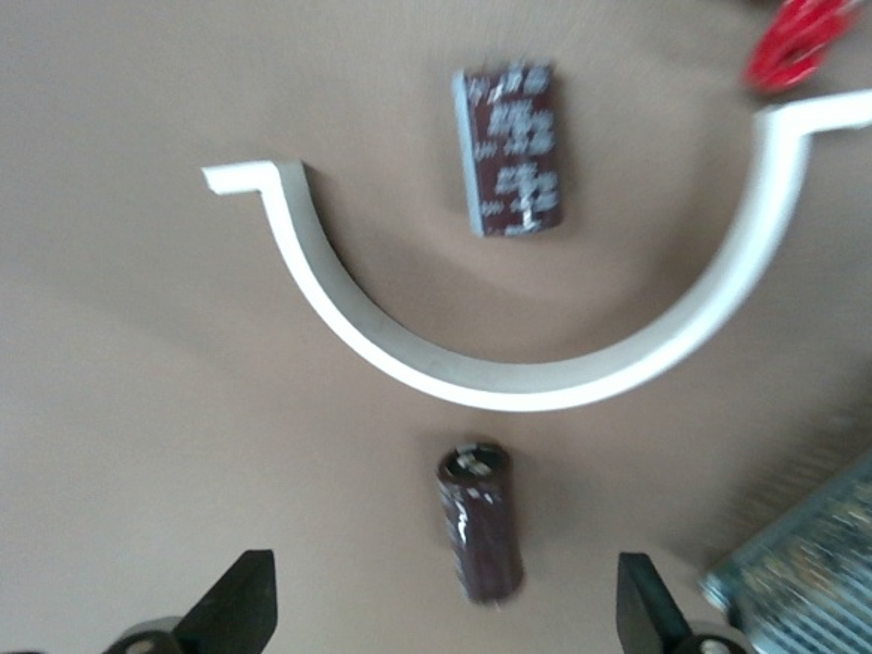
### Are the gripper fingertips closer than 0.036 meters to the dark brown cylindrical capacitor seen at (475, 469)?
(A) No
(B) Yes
A

